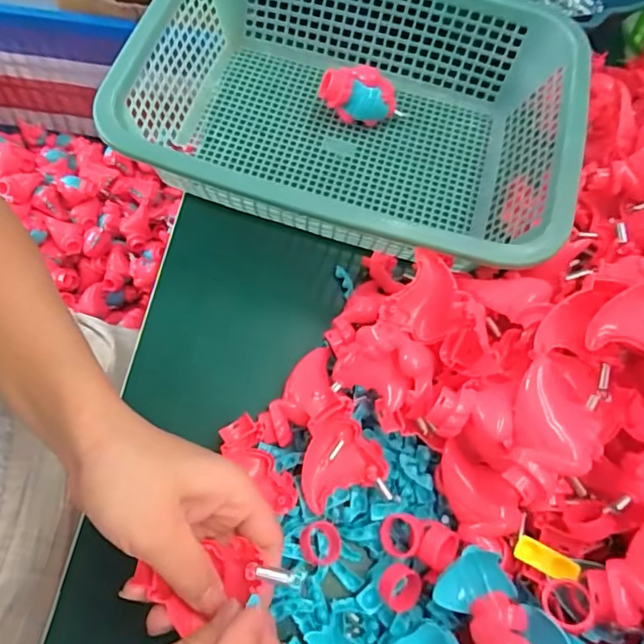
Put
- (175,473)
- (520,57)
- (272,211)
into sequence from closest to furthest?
(175,473) → (272,211) → (520,57)

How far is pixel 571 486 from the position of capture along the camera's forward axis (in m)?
0.362

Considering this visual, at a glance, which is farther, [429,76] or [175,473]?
[429,76]

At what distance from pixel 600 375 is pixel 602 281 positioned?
0.186ft

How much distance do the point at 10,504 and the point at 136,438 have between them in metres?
0.159

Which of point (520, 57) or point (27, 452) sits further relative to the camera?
point (520, 57)

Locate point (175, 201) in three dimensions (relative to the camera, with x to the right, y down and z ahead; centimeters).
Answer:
(-26.8, -22.0, 98.2)

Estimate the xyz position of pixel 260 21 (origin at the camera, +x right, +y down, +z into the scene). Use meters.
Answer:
(-0.061, -0.293, 0.527)

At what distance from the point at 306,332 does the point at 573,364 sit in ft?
0.637

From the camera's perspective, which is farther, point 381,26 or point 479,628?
point 381,26

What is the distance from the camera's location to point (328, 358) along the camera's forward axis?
0.423 meters

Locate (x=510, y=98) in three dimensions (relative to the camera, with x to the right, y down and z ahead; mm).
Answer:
(170, -206, 522)

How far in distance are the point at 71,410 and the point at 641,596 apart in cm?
29.8

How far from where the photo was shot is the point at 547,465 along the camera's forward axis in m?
0.319

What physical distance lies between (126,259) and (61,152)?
0.278 m

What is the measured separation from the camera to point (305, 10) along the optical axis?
1.687ft

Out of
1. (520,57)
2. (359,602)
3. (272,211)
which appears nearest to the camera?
(359,602)

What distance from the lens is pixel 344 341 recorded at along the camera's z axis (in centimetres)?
40.3

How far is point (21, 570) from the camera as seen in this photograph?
0.365 metres

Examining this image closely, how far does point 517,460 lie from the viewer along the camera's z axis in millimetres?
325

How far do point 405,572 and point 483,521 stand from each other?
0.058 metres

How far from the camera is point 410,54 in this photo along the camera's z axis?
0.529 meters

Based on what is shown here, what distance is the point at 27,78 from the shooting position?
3.348ft
